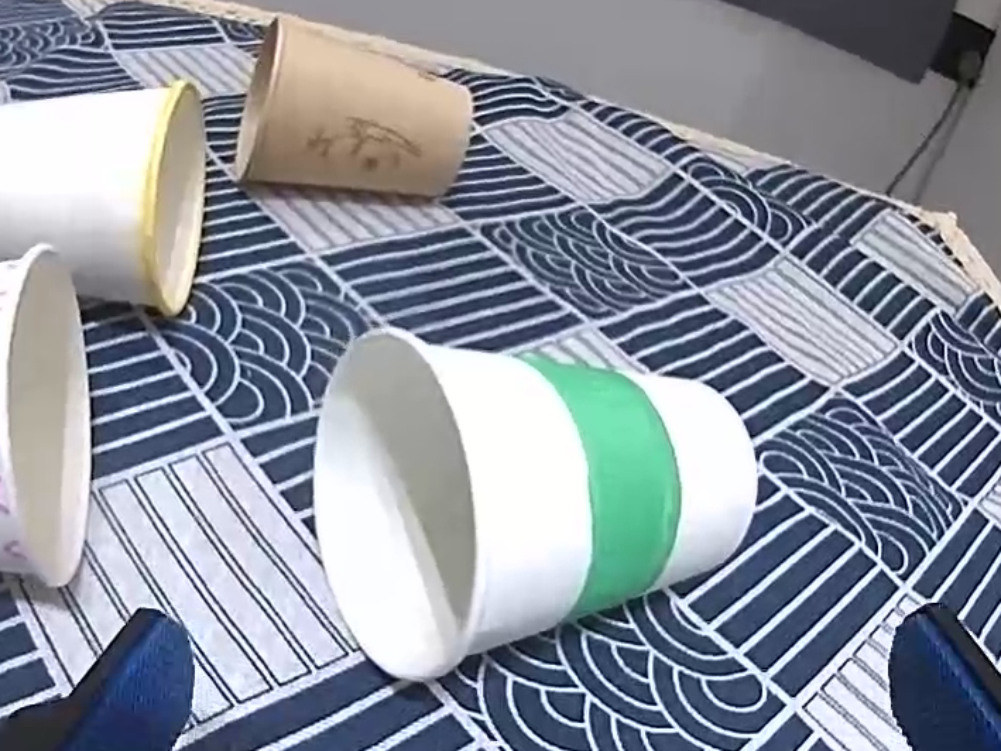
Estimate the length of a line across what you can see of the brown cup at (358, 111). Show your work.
True span ≈ 5.7 cm
Edge pixels: (343, 188), (371, 49)
Span in pixels = √((371 - 343)² + (188 - 49)²) = 142 px
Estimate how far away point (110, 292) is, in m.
0.238
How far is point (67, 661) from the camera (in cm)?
16.3
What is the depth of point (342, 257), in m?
0.316
